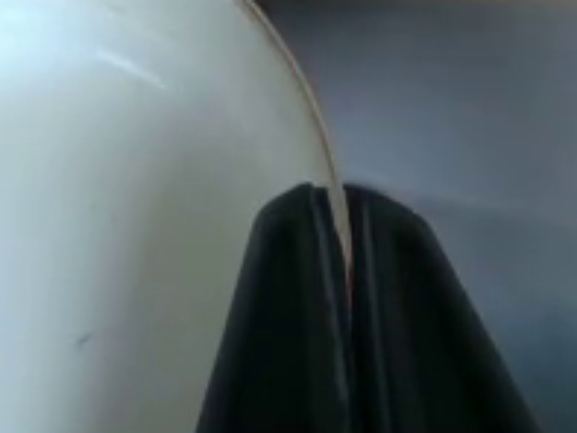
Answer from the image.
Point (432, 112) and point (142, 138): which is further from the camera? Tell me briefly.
Of point (432, 112) and point (142, 138), the more distant from the viewpoint is point (432, 112).
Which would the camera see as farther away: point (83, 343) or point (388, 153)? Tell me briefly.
Of point (83, 343) and point (388, 153), the more remote from the camera is point (388, 153).
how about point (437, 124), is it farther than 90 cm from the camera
No
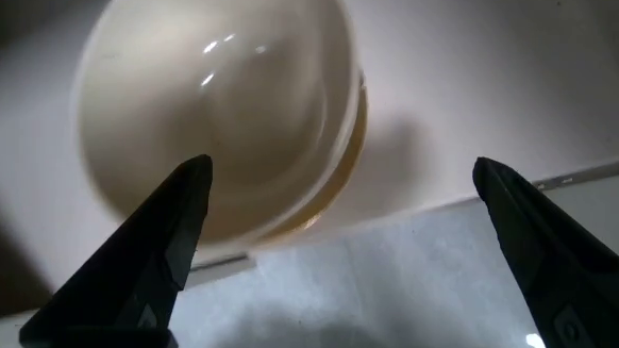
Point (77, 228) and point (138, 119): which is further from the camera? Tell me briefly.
Of point (77, 228) and point (138, 119), the more distant from the viewpoint is point (77, 228).
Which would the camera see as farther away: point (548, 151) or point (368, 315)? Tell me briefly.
Of point (548, 151) and point (368, 315), the more remote from the camera is point (368, 315).
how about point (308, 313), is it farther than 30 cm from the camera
Yes
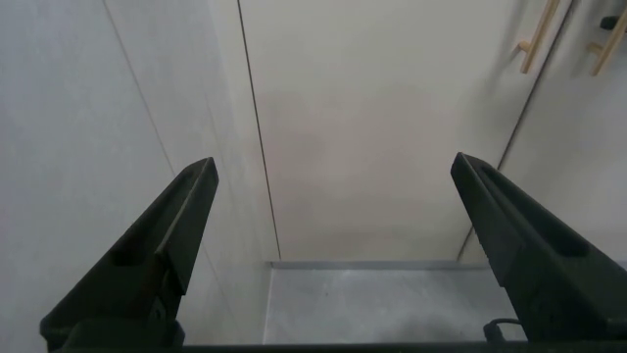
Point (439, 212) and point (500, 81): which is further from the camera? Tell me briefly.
Of point (439, 212) and point (500, 81), the more distant from the viewpoint is point (439, 212).
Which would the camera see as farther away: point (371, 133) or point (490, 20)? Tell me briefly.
Of point (371, 133) and point (490, 20), the more remote from the camera is point (371, 133).
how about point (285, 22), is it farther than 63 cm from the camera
No
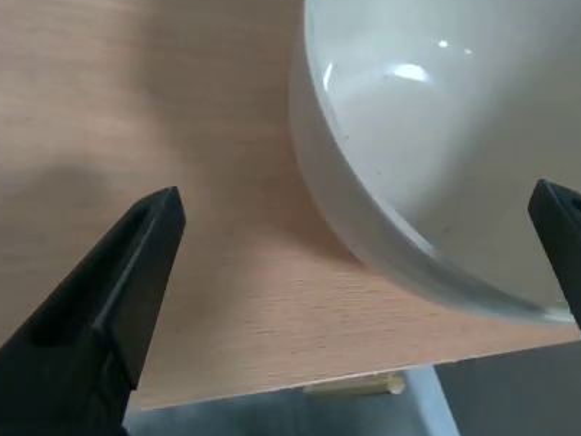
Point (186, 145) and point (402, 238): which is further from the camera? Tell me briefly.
Of point (186, 145) and point (402, 238), the more distant from the viewpoint is point (186, 145).
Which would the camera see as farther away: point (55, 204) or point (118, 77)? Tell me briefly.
Of point (55, 204) and point (118, 77), the more remote from the camera is point (118, 77).
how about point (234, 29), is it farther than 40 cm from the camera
No
